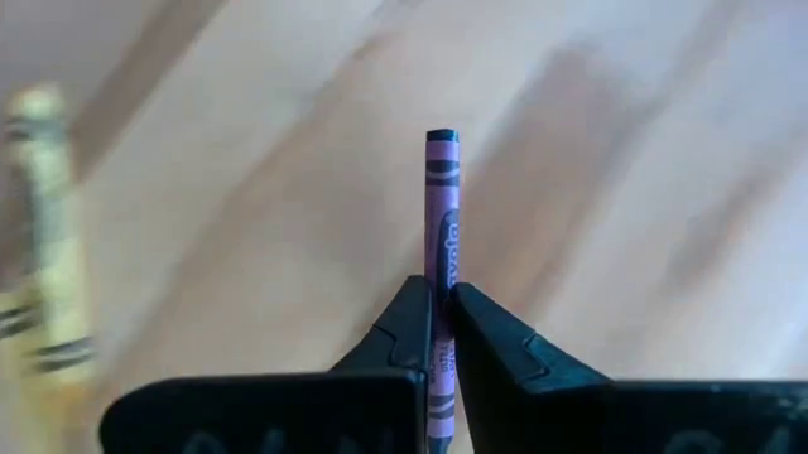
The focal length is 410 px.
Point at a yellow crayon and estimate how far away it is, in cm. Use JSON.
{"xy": [34, 125], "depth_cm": 11.3}
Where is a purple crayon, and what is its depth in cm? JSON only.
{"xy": [442, 220], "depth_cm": 10.1}
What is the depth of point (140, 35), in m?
0.116
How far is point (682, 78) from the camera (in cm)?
13.5
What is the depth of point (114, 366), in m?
0.115
